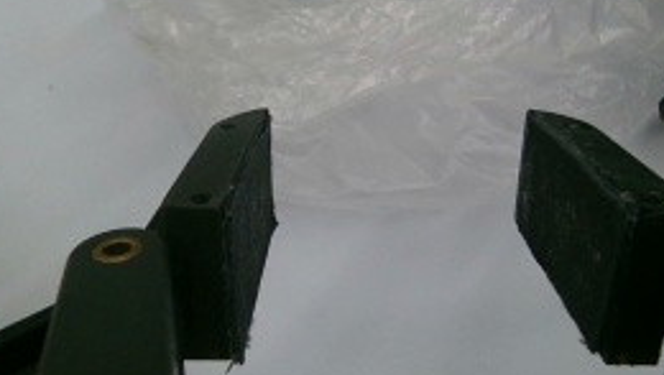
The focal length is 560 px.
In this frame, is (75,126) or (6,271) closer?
(6,271)

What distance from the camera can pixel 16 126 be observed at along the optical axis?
0.211 m

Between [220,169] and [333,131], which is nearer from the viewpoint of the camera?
[220,169]

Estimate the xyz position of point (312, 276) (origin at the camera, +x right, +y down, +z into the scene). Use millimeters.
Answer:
(-7, 33, 210)

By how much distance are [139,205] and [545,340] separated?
0.164m

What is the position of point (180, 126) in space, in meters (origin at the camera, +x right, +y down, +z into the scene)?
(-0.061, -0.025, 0.223)

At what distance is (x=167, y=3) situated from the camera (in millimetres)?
166

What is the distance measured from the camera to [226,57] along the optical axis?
0.565ft

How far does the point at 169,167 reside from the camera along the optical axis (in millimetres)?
216

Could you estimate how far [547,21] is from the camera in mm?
194

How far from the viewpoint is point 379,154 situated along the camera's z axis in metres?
0.195

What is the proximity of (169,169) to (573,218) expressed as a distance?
0.541 ft

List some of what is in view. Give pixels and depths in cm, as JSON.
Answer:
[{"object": "bag", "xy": [415, 3], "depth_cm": 19.1}]

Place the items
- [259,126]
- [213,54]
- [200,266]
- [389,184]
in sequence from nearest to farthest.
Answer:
[200,266] < [259,126] < [213,54] < [389,184]

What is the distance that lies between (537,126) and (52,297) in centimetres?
16.7

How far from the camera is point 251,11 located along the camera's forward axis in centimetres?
18.0

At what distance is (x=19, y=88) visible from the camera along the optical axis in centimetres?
21.7

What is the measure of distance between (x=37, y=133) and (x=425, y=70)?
0.147 m
